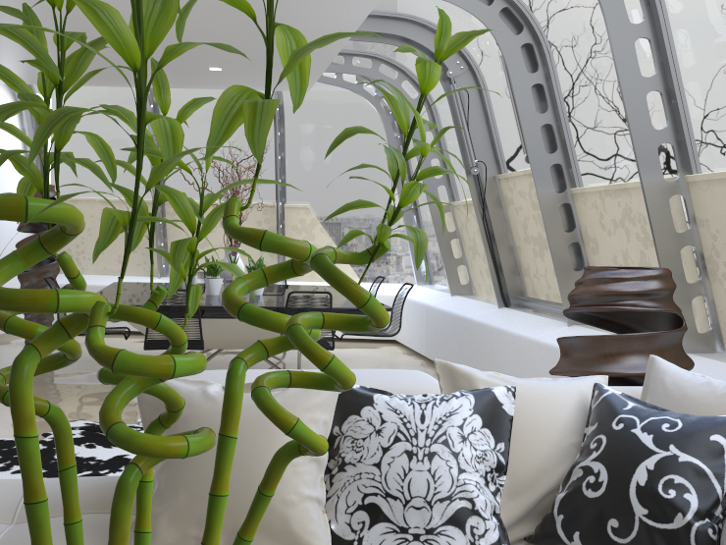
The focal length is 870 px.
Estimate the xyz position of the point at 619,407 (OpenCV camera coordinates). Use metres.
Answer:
(0.74, 0.39, 2.48)

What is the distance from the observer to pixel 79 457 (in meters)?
5.12

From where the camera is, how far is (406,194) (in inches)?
29.5

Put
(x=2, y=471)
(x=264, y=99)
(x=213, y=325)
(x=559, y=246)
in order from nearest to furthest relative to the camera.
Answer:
(x=264, y=99) → (x=2, y=471) → (x=559, y=246) → (x=213, y=325)

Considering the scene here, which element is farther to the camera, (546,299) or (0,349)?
(0,349)

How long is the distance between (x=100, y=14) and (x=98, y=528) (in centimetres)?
212

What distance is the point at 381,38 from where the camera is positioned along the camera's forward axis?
24.9 ft

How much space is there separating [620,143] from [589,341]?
6.76 ft

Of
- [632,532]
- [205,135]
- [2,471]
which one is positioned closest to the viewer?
[632,532]

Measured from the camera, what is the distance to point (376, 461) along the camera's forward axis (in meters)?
2.35

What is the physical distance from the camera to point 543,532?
7.86 ft

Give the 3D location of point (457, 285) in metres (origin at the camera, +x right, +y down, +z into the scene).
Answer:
(1.03, 0.14, 9.42)

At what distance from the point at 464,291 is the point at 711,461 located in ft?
23.7

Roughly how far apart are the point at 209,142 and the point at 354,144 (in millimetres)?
9986

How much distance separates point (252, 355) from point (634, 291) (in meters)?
3.20

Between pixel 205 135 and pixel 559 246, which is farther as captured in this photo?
pixel 205 135

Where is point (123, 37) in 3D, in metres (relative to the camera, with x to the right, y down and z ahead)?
(-0.18, -0.18, 0.67)

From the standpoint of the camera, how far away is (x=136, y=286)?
901cm

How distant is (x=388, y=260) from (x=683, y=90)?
6.87m

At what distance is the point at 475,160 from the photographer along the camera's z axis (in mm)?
7666

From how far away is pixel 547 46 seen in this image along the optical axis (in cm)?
618

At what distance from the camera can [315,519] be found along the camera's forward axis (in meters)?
2.25

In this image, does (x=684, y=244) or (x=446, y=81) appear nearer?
(x=684, y=244)
